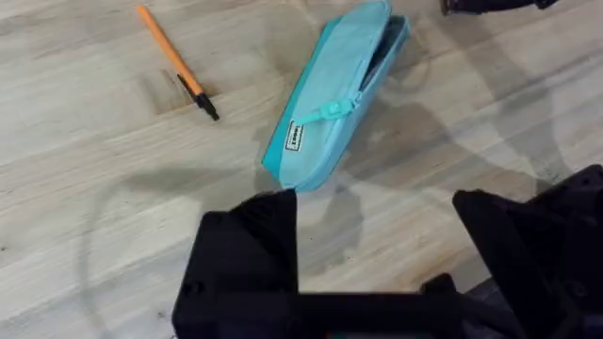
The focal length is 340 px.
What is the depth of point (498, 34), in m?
0.511
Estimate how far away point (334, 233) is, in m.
0.422
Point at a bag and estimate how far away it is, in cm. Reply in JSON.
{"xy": [356, 50], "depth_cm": 34.8}
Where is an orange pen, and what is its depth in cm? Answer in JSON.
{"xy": [191, 84], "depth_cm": 37.7}
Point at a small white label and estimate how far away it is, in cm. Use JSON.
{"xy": [296, 130], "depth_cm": 36.7}
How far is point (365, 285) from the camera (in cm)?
42.9
